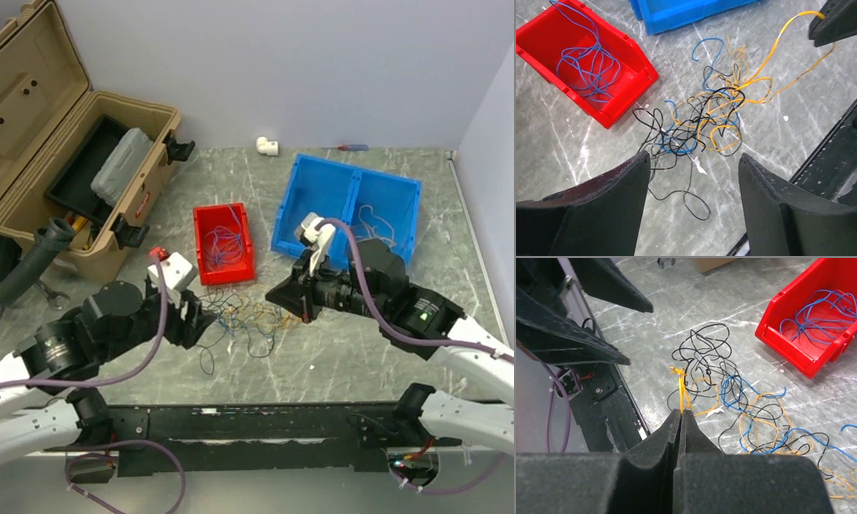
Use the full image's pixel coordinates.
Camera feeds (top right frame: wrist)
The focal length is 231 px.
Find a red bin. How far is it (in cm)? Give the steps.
Position in the image: (628, 101)
Edge pixels: (538, 15), (636, 100)
Apparent size = √((636 − 538)² + (100 − 15)²) = 130 px
True size ≈ 18.5 cm
Depth = focal length × true size ÷ apparent size = 231 × 18.5 ÷ 130 = 32.9 cm
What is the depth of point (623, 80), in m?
0.398
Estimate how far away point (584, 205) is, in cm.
6.7
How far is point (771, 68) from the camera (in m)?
0.440
